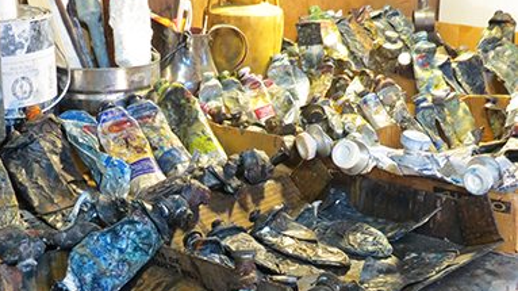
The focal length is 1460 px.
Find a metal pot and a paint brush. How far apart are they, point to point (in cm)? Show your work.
Metal pot: pixel (107, 84), depth ≈ 214.2 cm
Paint brush: pixel (88, 2), depth ≈ 217.1 cm
Gap in the image plane ≈ 13.1 cm
Depth gap = 217.1 − 214.2 = 2.9 cm
Distance = √(gap in the image plane² + depth gap²) = √(13.1² + 2.9²) = 13.4 cm
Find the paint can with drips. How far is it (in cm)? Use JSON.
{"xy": [27, 61], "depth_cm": 197.5}
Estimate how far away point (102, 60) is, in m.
2.183
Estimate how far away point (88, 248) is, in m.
1.831
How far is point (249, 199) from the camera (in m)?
2.045
